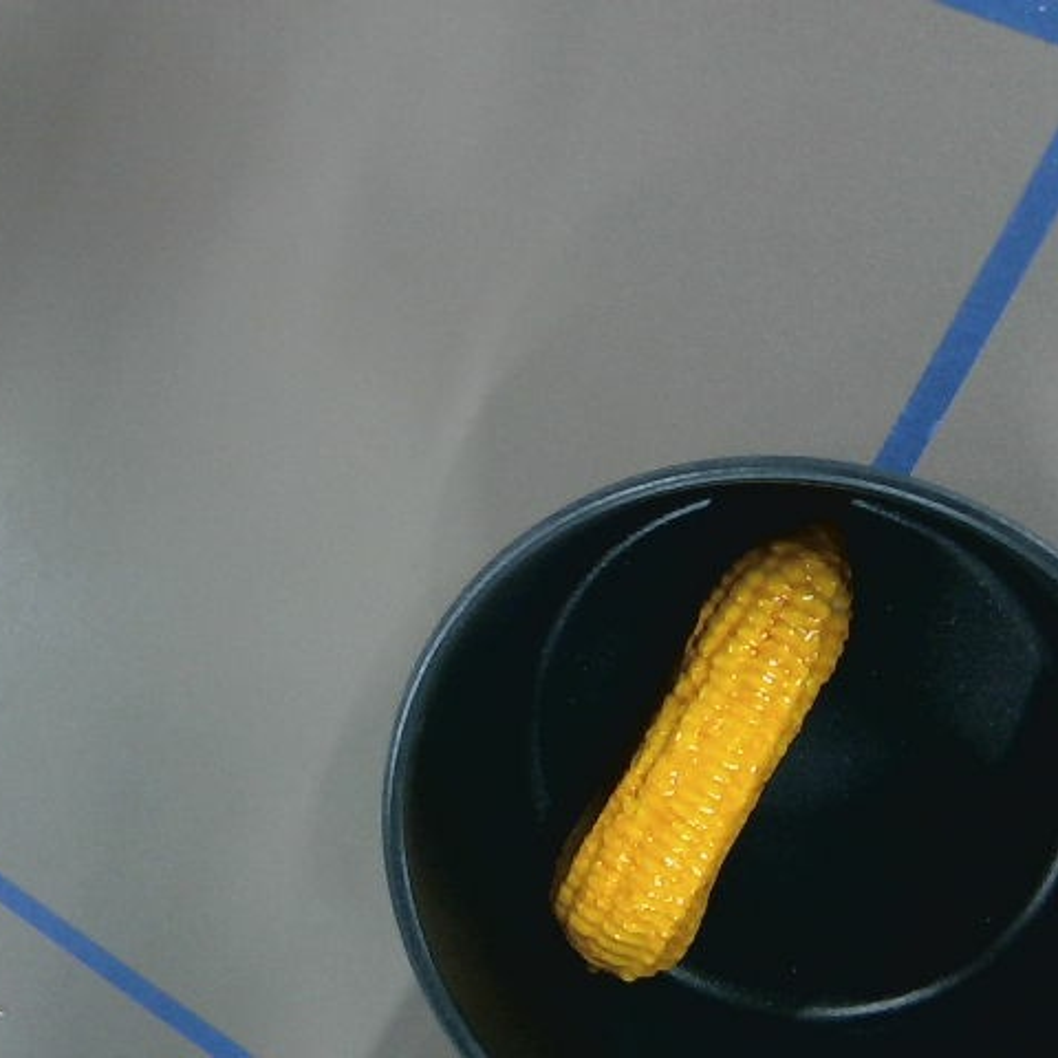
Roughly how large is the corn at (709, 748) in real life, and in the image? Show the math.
Actual span ≈ 13.0 cm
Edges: (595, 968), (824, 528)
Span in the image = √((824 - 595)² + (968 - 528)²) = 496 px
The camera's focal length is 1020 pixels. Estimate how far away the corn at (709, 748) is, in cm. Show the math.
Distance from the camera = focal length · actual span / span in the image = 1020 · 13.0 / 496 = 26.7 cm
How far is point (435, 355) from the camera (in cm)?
31.2
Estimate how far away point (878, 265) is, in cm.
27.0
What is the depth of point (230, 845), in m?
0.353
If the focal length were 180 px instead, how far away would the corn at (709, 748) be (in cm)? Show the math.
Distance from the camera = focal length · actual span / span in the image = 180 · 13.0 / 496 = 4.7 cm
